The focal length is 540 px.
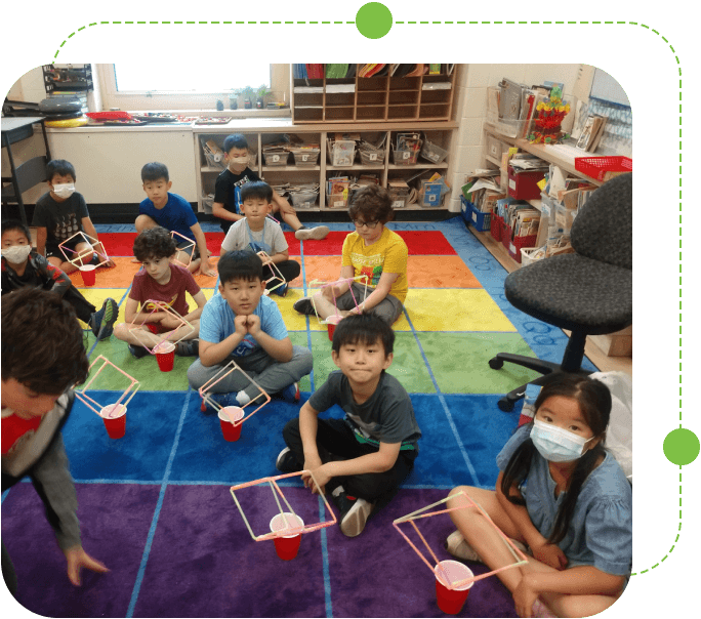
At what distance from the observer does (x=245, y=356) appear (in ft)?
7.75

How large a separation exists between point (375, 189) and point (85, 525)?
6.42ft

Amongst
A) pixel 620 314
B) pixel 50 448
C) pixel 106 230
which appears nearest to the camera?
pixel 50 448

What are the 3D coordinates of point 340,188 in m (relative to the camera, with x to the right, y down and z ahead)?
(-0.09, -1.08, 4.79)

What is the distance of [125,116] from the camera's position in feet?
14.8

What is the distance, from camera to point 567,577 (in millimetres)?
1342

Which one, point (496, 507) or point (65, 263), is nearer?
point (496, 507)

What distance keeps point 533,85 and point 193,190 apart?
9.20ft

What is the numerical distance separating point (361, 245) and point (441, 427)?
1.23m

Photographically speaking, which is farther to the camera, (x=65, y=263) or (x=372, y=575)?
(x=65, y=263)

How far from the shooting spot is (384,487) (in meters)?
1.77

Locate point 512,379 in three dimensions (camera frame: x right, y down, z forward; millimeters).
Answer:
(767, 331, 2531)

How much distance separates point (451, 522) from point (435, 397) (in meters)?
0.70

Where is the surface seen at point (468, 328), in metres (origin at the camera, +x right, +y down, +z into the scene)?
(0.67, 0.11, 3.02)

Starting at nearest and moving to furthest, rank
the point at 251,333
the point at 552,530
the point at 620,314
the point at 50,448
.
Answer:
the point at 50,448, the point at 552,530, the point at 620,314, the point at 251,333

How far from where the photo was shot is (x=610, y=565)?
48.3 inches

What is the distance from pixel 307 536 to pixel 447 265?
102 inches

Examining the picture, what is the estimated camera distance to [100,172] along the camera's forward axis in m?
4.42

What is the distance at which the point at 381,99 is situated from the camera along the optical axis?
184 inches

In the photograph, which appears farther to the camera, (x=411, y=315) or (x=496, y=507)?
(x=411, y=315)

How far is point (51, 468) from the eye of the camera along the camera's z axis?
1.13m

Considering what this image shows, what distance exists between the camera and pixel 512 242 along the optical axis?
391 cm

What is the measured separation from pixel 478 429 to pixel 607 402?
0.95 meters
